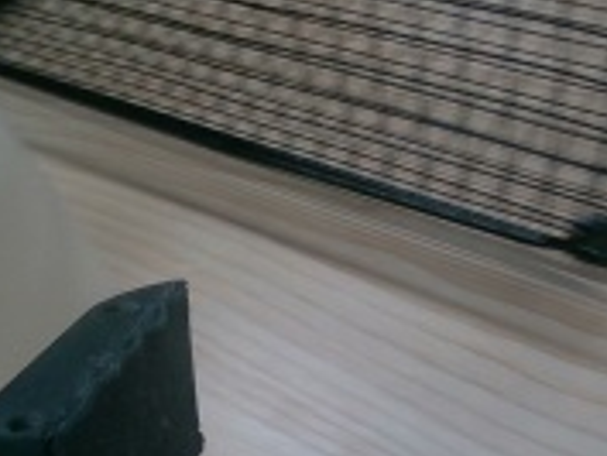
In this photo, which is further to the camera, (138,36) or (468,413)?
(138,36)

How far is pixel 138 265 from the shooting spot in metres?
0.26

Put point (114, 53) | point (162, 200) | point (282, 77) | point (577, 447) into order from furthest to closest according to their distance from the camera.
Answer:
point (114, 53), point (282, 77), point (162, 200), point (577, 447)

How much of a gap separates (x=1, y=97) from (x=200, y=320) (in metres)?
0.17

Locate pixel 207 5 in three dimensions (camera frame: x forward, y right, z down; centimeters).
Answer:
(36.2, -4.3, -10.3)

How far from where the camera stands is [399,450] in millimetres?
192

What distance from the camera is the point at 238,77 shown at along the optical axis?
0.32 meters

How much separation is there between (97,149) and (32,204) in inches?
4.46

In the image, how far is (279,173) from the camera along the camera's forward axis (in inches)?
10.78

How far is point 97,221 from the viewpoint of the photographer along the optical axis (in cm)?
27.5

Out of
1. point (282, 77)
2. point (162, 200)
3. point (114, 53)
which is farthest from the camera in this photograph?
point (114, 53)

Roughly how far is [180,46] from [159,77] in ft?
0.07

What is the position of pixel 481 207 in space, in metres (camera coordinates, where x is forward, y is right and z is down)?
(0.242, 0.059, -0.007)

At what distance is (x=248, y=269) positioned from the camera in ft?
0.81

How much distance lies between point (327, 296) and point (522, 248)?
6.3 centimetres

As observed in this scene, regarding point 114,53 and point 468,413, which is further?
point 114,53

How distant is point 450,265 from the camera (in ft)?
0.75

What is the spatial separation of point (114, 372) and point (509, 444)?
139mm

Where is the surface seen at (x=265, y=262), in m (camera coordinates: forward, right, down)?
(0.246, -0.011, 0.011)

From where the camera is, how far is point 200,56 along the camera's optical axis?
33.4cm

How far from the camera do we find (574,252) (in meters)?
0.22

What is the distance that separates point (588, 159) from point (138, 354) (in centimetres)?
20.6
